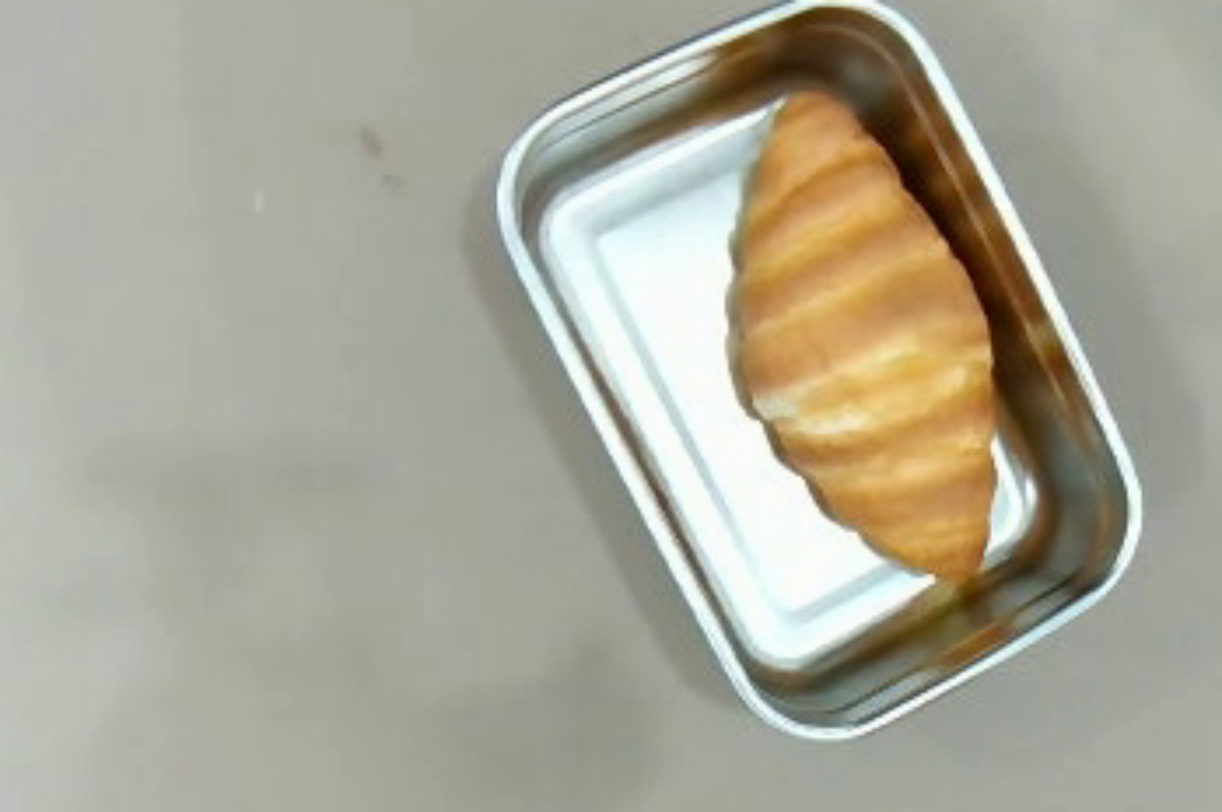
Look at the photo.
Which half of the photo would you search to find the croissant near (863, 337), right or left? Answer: right
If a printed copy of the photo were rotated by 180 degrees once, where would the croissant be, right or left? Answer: left
